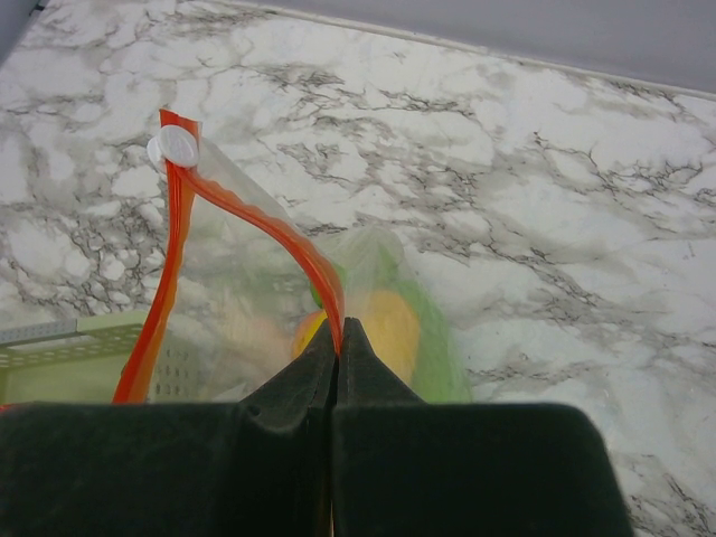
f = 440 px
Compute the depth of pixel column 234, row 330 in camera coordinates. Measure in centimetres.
Looks like 40.4 centimetres.
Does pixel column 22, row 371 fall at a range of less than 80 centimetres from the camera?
Yep.
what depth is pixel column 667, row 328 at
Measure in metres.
It's roughly 0.355 metres from the lens.
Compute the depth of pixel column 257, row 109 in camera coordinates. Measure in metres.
Maybe 0.477 metres.
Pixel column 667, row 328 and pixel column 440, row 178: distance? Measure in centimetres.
About 23.1 centimetres.
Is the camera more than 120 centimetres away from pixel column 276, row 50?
Nope.
